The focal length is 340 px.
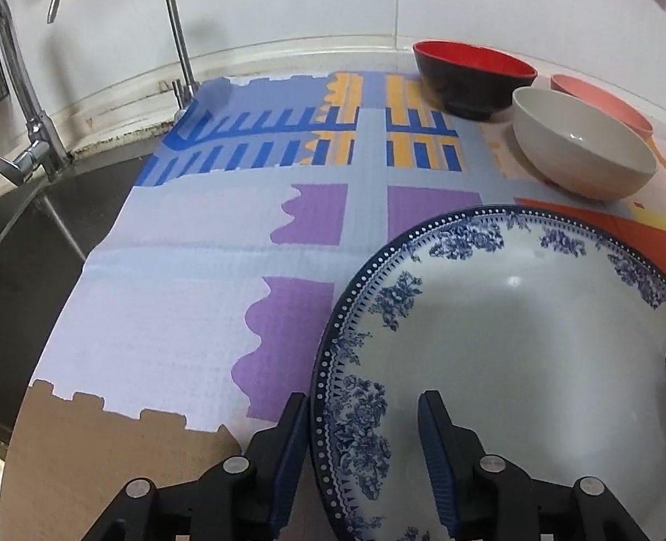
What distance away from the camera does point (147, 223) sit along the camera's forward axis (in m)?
0.217

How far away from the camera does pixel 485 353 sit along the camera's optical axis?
126 millimetres

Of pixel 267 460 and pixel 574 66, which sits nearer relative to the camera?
pixel 267 460

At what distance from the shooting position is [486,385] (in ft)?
0.387

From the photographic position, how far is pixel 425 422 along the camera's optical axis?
0.315ft

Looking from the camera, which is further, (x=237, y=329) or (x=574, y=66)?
(x=574, y=66)

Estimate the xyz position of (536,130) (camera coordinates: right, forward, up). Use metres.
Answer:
(0.131, 0.184, 0.099)

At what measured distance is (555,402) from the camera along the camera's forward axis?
0.111m

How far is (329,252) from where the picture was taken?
17.7 cm

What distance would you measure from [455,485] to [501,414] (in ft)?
0.199

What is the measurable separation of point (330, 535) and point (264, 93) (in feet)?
1.293

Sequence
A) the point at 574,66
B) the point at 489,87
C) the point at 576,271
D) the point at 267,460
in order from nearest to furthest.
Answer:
1. the point at 267,460
2. the point at 576,271
3. the point at 489,87
4. the point at 574,66

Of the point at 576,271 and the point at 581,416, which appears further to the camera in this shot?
the point at 576,271

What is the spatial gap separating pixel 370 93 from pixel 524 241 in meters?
0.256

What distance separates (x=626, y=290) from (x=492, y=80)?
0.196m

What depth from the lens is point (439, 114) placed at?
29.5 cm

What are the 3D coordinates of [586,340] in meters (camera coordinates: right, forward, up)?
(0.117, 0.124, -0.029)

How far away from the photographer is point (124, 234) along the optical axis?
215mm

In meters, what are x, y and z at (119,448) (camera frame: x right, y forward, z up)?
(-0.098, 0.114, -0.074)

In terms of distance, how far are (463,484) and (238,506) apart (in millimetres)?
53

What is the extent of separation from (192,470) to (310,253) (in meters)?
0.118

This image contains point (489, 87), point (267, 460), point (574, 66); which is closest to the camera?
point (267, 460)

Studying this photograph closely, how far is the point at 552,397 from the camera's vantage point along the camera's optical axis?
11.2 centimetres
